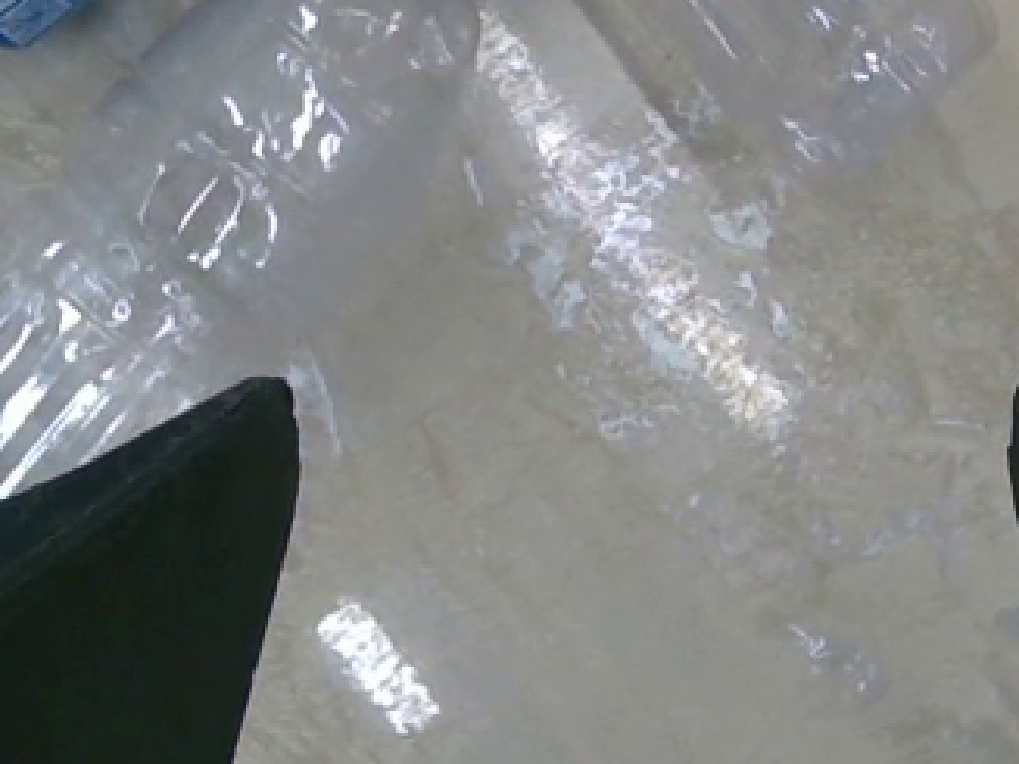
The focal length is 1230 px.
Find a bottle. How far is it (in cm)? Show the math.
Location: (225, 207)
Edge pixels: (71, 147), (308, 344)
Apparent size = √((308 - 71)² + (344 - 147)²) = 308 px
True size ≈ 6.8 cm
Depth = focal length · true size / apparent size = 1230 · 6.8 / 308 = 27.2 cm
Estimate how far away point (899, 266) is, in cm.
33.7
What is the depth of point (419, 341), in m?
0.312
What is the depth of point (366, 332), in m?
0.309
